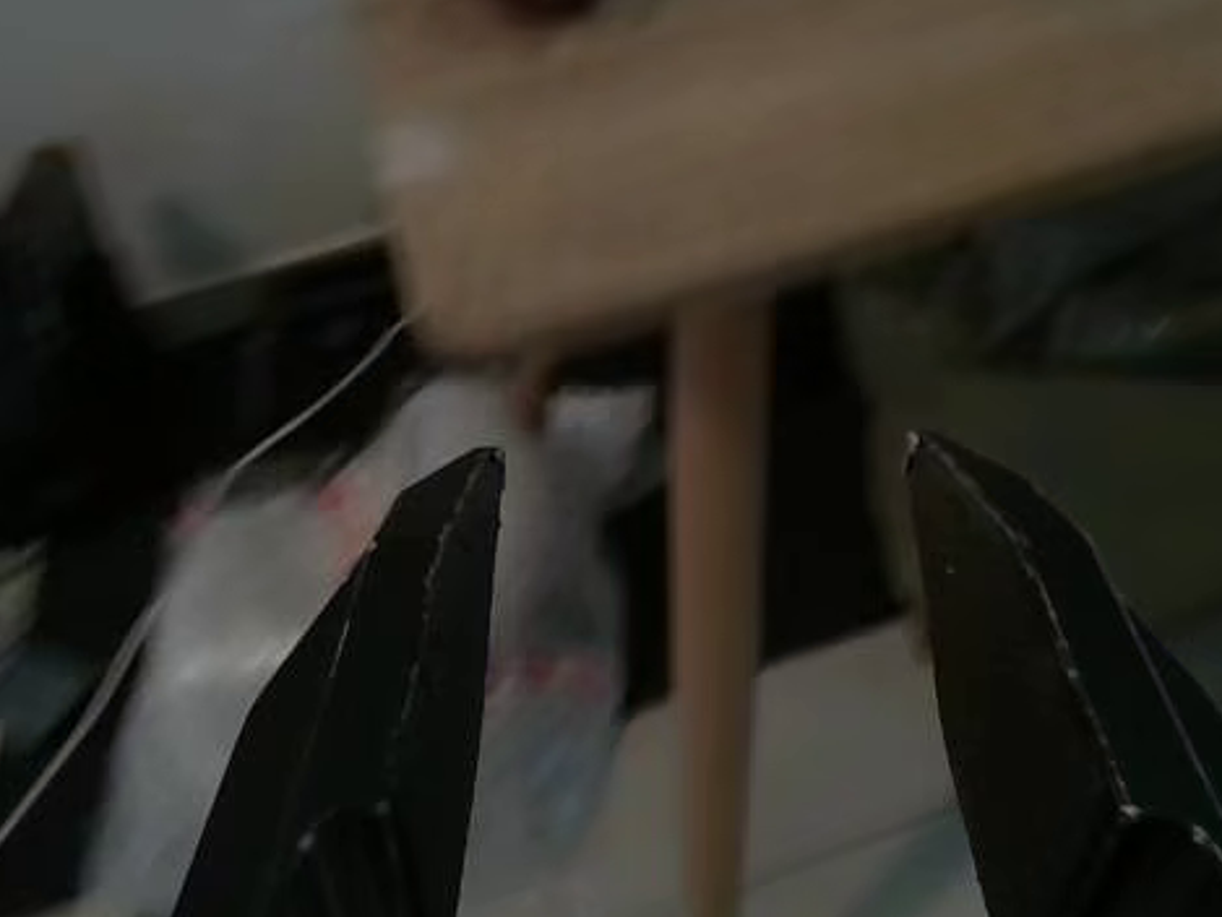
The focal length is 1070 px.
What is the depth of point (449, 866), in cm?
8.3
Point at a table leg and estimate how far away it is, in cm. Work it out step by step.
Pixel: (715, 608)
Endpoints: (670, 629), (758, 631)
Apparent size = √((758 − 670)² + (631 − 629)²) = 88 px
Real size ≈ 4.6 cm
Distance = focal length × real size ÷ apparent size = 1070 × 4.6 ÷ 88 = 55.9 cm
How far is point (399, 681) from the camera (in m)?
0.076
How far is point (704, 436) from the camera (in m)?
0.482
